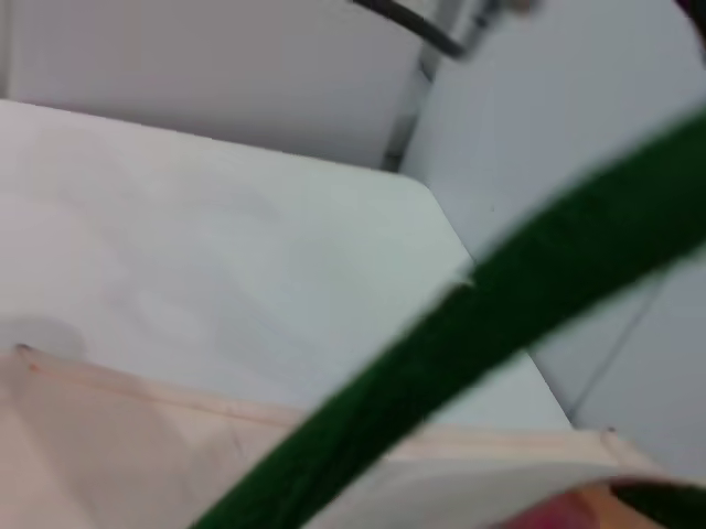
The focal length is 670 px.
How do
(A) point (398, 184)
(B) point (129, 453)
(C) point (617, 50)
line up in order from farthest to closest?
(A) point (398, 184), (C) point (617, 50), (B) point (129, 453)

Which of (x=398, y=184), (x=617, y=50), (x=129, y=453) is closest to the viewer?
(x=129, y=453)

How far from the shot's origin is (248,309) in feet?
1.48

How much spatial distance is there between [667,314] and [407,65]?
399mm

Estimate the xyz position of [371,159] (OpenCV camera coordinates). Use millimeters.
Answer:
(12, -120, 748)

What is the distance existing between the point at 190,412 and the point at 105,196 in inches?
8.31

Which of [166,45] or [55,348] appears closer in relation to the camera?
[55,348]

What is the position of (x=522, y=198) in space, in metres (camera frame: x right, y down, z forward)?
(0.136, -0.057, 0.563)

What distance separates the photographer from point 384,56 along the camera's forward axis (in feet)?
2.25

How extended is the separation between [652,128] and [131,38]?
44.1cm

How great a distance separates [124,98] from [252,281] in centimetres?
26.4

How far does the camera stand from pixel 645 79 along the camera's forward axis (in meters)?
0.45

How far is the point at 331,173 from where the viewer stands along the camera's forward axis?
0.66 meters

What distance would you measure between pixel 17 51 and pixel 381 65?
1.105ft

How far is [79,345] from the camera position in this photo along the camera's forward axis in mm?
378

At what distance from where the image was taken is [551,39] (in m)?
0.54

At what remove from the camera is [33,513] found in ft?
0.97

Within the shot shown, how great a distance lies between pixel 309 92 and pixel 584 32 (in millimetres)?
284

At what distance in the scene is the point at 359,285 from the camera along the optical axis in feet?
1.70

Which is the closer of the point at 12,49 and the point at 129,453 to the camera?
the point at 129,453

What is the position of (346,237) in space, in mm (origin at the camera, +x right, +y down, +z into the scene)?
(-12, -24, 569)

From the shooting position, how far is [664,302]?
422 millimetres
